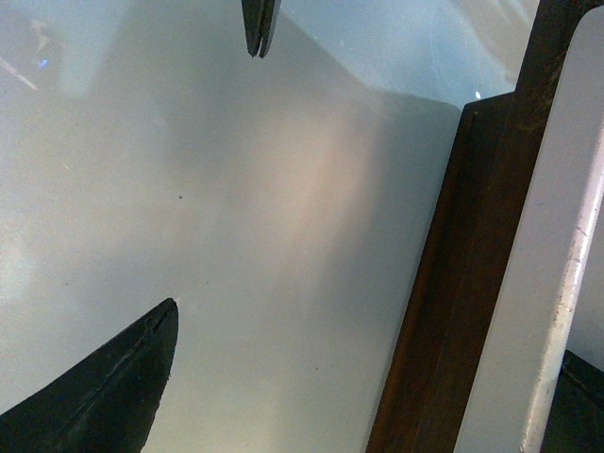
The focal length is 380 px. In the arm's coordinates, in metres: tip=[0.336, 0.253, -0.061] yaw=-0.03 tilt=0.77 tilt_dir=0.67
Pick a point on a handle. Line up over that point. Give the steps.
Handle: at (557, 284)
Where the gripper would land: (181, 260)
Gap right in the image: about 0.028 m
Gap up in the image: about 0.012 m (measured parallel to the ground, though from here the point appears below the landing spot)
Image right, in the arm's axes = (cos(yaw), sin(yaw)) = (cos(-0.03), sin(-0.03)) = (1.000, -0.030)
Image up, in the arm's axes = (-sin(yaw), cos(yaw)) = (0.030, 1.000)
Move = gap right * image right + gap up * image up = 0.028 * (1.000, -0.030) + 0.012 * (0.030, 1.000) = (0.028, 0.011) m
New position = tip + move = (0.336, 0.253) + (0.028, 0.011) = (0.364, 0.264) m
Length of the move = sqrt(0.028^2 + 0.011^2) = 0.030 m
Lined up before moving (within 0.02 m)? 0.030 >= 0.02, so no
